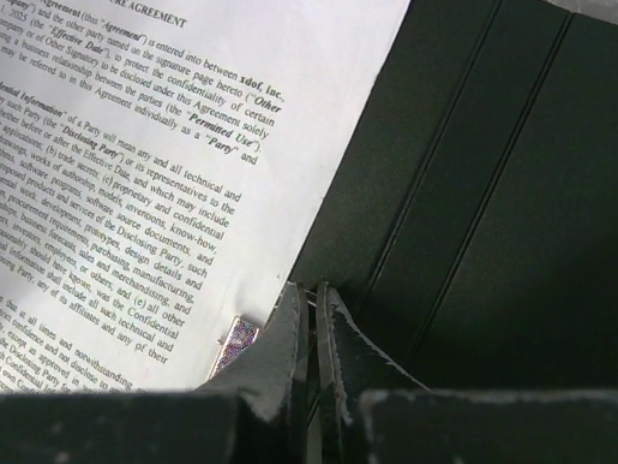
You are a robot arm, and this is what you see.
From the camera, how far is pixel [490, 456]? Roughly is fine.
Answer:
3 cm
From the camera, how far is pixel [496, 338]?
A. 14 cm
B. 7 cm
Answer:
A
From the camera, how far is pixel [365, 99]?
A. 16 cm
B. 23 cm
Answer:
A
